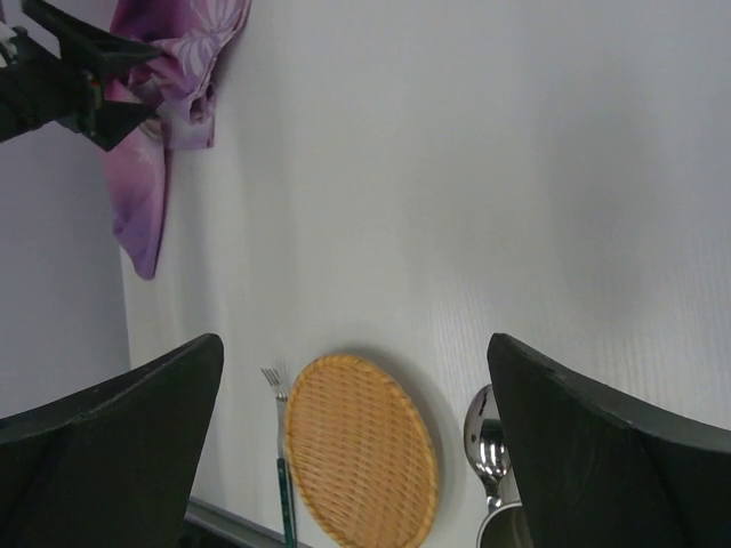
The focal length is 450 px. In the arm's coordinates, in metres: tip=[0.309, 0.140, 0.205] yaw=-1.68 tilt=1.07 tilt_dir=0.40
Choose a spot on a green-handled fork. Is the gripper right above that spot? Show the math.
Green-handled fork: pixel (272, 376)
Going straight down, the gripper lands at: (549, 308)
Gap right in the picture ≈ -0.298 m
Gap up in the picture ≈ -0.089 m
Picture right, in the arm's axes = (cos(yaw), sin(yaw)) = (cos(-1.68), sin(-1.68)) = (-0.109, -0.994)
Picture up, in the arm's axes = (-sin(yaw), cos(yaw)) = (0.994, -0.109)
Move = gap right · picture right + gap up · picture up = -0.298 · (-0.109, -0.994) + (-0.089) · (0.994, -0.109) = (-0.056, 0.306) m
New position = tip + move = (0.309, 0.140) + (-0.056, 0.306) = (0.253, 0.446) m
Distance to move = √((-0.056)² + 0.306²) = 0.311 m
Lined up (within 0.02 m)? 0.311 ≥ 0.02, so no
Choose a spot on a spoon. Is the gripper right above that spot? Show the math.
Spoon: pixel (486, 451)
Going straight down, the gripper lands at: (549, 308)
Gap right in the picture ≈ -0.042 m
Gap up in the picture ≈ -0.103 m
Picture right, in the arm's axes = (cos(yaw), sin(yaw)) = (cos(-1.68), sin(-1.68)) = (-0.109, -0.994)
Picture up, in the arm's axes = (-sin(yaw), cos(yaw)) = (0.994, -0.109)
Move = gap right · picture right + gap up · picture up = -0.042 · (-0.109, -0.994) + (-0.103) · (0.994, -0.109) = (-0.098, 0.053) m
New position = tip + move = (0.309, 0.140) + (-0.098, 0.053) = (0.211, 0.193) m
Distance to move = √((-0.098)² + 0.053²) = 0.111 m
Lined up (within 0.02 m)? 0.111 ≥ 0.02, so no
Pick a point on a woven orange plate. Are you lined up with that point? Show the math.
Woven orange plate: pixel (361, 457)
Going straight down, the gripper lands at: (549, 308)
Gap right in the picture ≈ -0.166 m
Gap up in the picture ≈ -0.142 m
Picture right, in the arm's axes = (cos(yaw), sin(yaw)) = (cos(-1.68), sin(-1.68)) = (-0.109, -0.994)
Picture up, in the arm's axes = (-sin(yaw), cos(yaw)) = (0.994, -0.109)
Move = gap right · picture right + gap up · picture up = -0.166 · (-0.109, -0.994) + (-0.142) · (0.994, -0.109) = (-0.123, 0.180) m
New position = tip + move = (0.309, 0.140) + (-0.123, 0.180) = (0.186, 0.320) m
Distance to move = √((-0.123)² + 0.180²) = 0.218 m
Lined up (within 0.02 m)? 0.218 ≥ 0.02, so no
